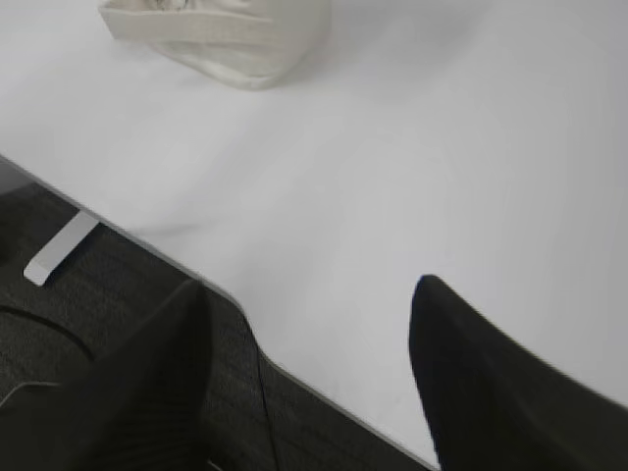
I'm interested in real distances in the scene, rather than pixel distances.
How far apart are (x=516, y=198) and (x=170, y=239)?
10.78 inches

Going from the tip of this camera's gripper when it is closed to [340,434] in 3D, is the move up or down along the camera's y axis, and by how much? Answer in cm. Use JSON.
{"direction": "down", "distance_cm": 44.3}

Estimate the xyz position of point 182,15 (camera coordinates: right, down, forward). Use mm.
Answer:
(-109, -165, 396)

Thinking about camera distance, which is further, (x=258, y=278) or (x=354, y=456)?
(x=354, y=456)

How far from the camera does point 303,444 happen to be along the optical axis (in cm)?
104.1

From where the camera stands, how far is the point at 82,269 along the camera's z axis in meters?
1.305

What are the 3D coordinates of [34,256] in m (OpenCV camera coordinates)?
(-0.768, 0.106, 1.326)

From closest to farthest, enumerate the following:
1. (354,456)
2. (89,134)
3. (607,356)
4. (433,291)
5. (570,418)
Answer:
(570,418), (433,291), (607,356), (89,134), (354,456)

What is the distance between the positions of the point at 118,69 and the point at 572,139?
44.3 cm

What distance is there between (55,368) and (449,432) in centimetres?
127.8

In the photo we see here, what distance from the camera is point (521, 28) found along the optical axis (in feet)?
1.637

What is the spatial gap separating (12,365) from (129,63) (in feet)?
3.232

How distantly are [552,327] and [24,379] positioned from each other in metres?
1.214

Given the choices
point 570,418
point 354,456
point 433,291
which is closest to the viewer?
point 570,418

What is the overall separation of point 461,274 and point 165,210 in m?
0.237

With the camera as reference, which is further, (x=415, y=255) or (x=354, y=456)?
(x=354, y=456)

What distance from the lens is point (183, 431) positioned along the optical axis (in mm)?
99

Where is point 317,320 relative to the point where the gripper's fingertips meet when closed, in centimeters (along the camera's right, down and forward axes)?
(0.2, 4.6, 21.4)

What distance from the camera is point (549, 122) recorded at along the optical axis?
1.394 feet

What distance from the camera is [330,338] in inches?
12.90

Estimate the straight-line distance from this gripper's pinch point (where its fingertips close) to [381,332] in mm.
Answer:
218

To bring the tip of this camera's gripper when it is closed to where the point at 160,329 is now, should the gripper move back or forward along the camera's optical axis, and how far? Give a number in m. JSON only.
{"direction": "back", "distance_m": 0.029}

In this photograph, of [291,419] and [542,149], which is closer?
[542,149]

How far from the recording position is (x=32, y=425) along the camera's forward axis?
6.5 cm

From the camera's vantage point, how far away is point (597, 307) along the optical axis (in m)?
0.330

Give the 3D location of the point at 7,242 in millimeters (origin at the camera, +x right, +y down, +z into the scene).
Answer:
(-869, 71, 1367)

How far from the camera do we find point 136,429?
0.244ft
